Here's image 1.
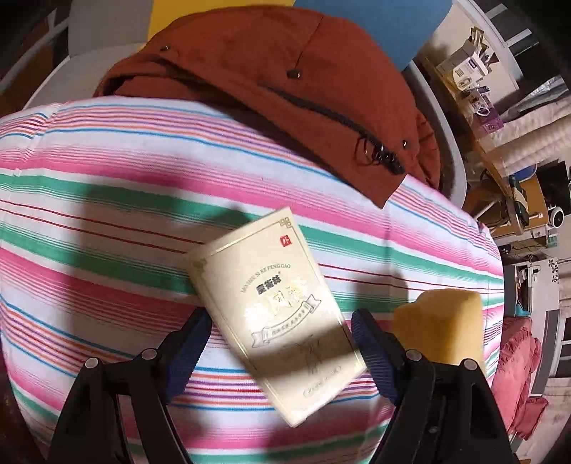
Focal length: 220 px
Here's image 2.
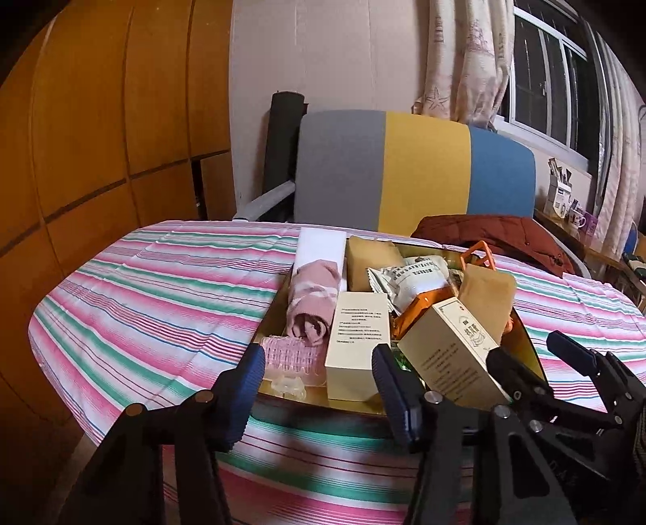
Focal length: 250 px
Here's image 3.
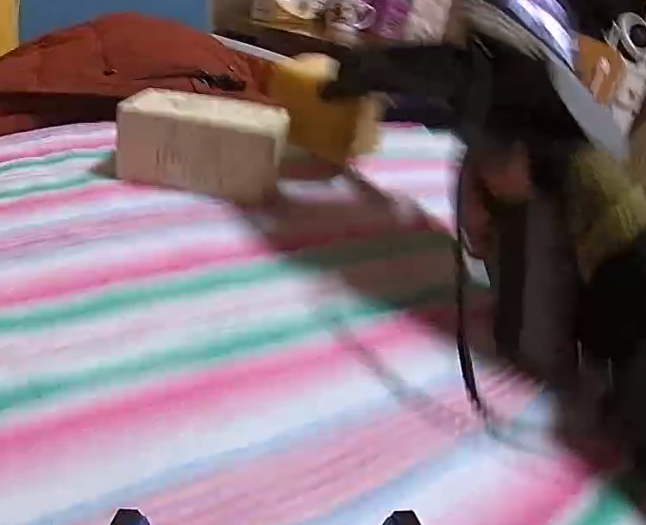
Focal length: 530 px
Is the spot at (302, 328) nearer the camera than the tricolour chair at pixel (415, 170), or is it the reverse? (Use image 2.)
The spot at (302, 328).
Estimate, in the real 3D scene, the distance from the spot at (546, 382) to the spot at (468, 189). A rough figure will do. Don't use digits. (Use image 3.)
Nine centimetres.
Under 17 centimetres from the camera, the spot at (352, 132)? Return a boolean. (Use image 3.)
False
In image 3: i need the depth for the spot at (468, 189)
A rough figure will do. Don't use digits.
Twenty-four centimetres.
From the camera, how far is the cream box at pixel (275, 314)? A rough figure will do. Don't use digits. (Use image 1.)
Eight centimetres.
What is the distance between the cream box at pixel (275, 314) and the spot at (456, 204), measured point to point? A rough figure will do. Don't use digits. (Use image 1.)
Forty-two centimetres.
